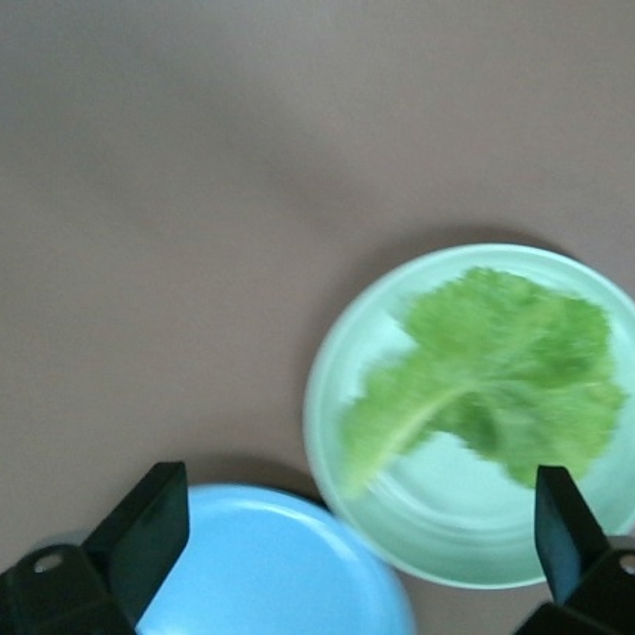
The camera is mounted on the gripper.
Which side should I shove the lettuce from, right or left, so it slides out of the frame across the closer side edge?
Left.
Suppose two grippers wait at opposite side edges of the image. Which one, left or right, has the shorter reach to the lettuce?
Right.
